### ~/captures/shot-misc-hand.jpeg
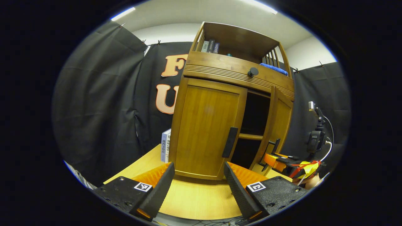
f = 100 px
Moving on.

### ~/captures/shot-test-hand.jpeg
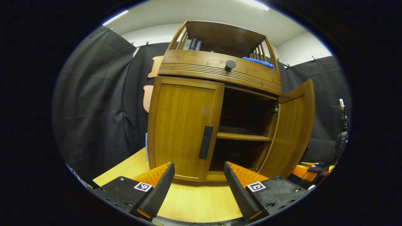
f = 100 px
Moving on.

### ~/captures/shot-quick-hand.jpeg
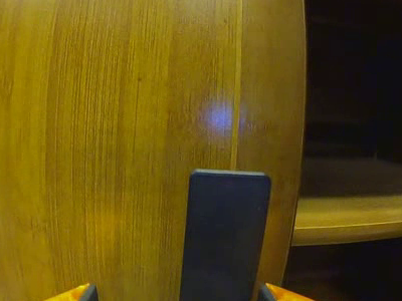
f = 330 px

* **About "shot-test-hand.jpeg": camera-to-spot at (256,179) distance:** 7.6cm.
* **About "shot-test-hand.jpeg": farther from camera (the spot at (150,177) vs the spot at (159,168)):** The spot at (159,168).
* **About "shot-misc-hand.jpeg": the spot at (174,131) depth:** 26.3cm.
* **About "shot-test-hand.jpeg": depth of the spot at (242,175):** 9.3cm.
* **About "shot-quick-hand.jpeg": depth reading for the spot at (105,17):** 14.9cm.
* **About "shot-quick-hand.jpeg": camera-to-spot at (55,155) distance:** 15.8cm.
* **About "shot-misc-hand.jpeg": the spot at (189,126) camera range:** 26.1cm.
